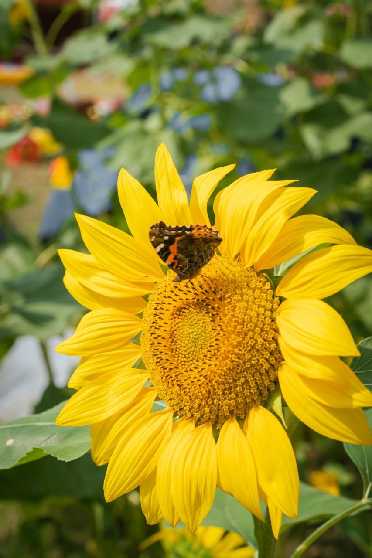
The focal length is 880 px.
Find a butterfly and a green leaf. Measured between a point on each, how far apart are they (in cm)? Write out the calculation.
Butterfly: at (184, 246), depth ≈ 44.0 cm
Green leaf: at (244, 519), depth ≈ 53.7 cm
Difference in the image plane ≈ 16.6 cm
Depth difference = 53.7 − 44.0 = 9.7 cm
Straight-line distance = √(difference in the image plane² + depth difference²) = √(16.6² + 9.7²) = 19.2 cm
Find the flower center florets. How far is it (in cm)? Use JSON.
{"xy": [213, 341], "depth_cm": 45.4}
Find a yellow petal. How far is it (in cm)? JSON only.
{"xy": [274, 459], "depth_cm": 41.1}
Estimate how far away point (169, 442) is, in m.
0.438
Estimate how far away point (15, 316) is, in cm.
78.3
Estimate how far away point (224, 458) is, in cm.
42.3
